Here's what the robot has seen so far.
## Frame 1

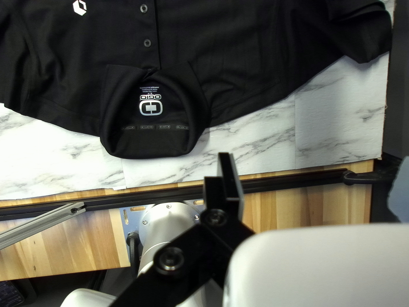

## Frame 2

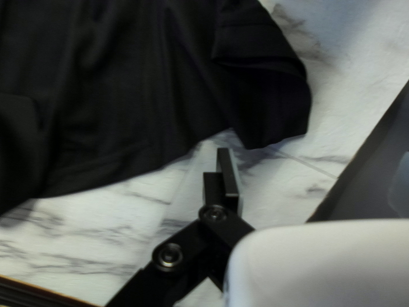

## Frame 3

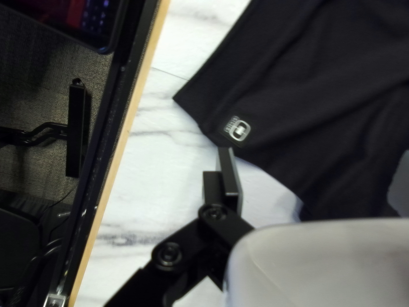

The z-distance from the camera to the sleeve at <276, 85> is 24.8 centimeters.
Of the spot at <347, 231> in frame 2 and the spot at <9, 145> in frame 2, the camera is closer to the spot at <347, 231> in frame 2.
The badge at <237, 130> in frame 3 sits 25.2 centimeters from the camera.
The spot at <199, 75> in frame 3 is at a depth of 22.7 centimeters.
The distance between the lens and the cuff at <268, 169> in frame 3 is 27.5 centimeters.
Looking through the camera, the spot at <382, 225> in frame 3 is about 7.9 centimeters away.
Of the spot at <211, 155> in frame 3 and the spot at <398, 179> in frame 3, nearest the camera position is the spot at <398, 179> in frame 3.
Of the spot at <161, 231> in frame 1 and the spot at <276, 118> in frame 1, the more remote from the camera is the spot at <276, 118> in frame 1.
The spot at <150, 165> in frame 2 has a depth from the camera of 31.7 centimeters.
